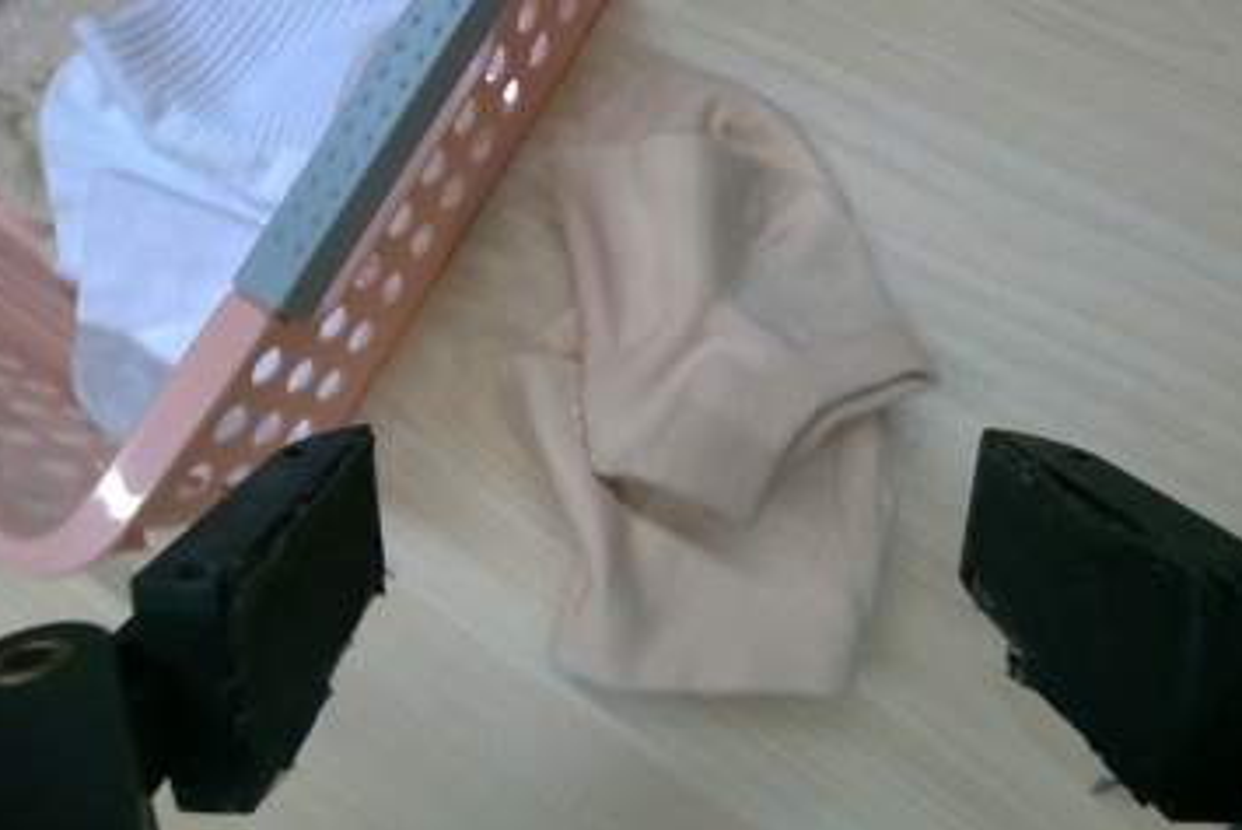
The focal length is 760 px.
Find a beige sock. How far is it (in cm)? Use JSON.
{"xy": [725, 358], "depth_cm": 18.8}
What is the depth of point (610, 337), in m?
0.197
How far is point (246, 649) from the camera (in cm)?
6.5
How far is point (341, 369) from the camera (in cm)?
19.5
